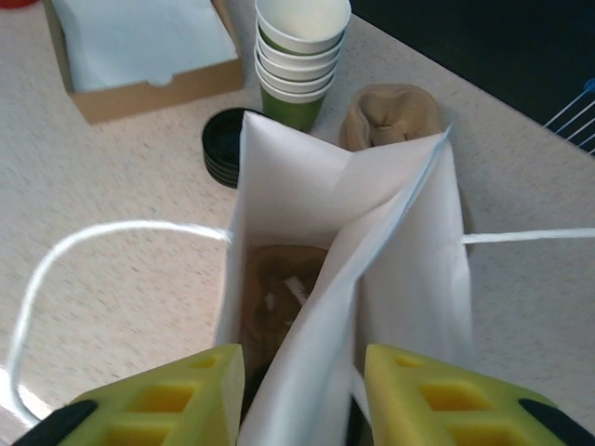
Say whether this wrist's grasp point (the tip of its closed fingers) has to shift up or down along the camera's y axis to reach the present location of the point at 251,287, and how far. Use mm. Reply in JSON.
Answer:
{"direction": "down", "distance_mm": 28}

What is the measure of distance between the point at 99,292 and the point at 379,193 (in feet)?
1.081

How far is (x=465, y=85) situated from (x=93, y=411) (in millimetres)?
624

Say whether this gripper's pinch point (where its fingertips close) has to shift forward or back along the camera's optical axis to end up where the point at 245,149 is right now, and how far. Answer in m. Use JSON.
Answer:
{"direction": "forward", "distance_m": 0.080}

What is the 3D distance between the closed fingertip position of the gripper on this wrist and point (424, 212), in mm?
134

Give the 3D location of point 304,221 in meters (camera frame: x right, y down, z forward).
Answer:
(0.004, -0.004, 0.289)

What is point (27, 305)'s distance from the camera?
0.376 meters

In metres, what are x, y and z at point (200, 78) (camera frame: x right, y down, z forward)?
(-0.125, -0.189, 0.461)

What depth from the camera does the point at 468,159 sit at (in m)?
0.506

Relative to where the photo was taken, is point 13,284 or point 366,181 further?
point 13,284

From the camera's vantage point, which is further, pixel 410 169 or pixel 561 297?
pixel 561 297

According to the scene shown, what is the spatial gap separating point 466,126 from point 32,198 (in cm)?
57.8

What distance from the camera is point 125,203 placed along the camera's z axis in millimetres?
432

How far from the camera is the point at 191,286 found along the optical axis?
40.5cm

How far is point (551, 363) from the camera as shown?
16.33 inches

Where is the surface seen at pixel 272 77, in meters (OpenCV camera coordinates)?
(-0.026, -0.150, 0.365)

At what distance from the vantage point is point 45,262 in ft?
1.305

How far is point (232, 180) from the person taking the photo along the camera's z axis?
0.419 meters

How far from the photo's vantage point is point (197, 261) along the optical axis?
41.6 centimetres

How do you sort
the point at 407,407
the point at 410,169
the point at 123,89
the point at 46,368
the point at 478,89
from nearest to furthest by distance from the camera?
the point at 407,407 < the point at 410,169 < the point at 46,368 < the point at 123,89 < the point at 478,89

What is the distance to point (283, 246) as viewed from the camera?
14.95 inches

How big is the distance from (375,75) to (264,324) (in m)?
0.397

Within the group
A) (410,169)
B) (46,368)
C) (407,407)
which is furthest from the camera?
(46,368)

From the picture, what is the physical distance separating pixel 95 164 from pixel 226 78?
0.199 metres

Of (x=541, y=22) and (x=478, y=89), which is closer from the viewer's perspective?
(x=541, y=22)

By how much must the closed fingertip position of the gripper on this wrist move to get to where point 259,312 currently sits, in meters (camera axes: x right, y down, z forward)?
(-0.042, 0.056, 0.289)

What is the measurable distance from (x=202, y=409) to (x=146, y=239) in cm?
39.2
